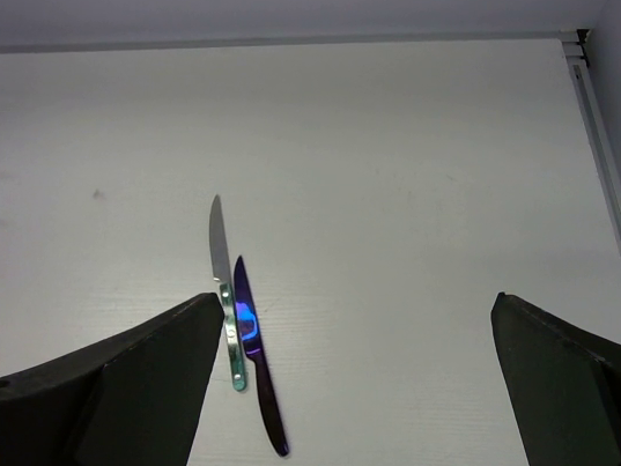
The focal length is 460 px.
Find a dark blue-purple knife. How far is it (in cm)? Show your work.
Location: (248, 325)
Opposite edges: (234, 270), (279, 454)
Apparent span = √((279 − 234)² + (454 − 270)²) = 189 px
Actual span ≈ 19.4 cm
Distance from the camera = focal length × actual span / apparent span = 460 × 19.4 / 189 = 47.2 cm
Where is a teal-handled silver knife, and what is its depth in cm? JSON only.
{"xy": [216, 235], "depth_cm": 52.5}
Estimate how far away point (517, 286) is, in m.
0.483
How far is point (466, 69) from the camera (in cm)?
62.5
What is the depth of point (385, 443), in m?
0.420
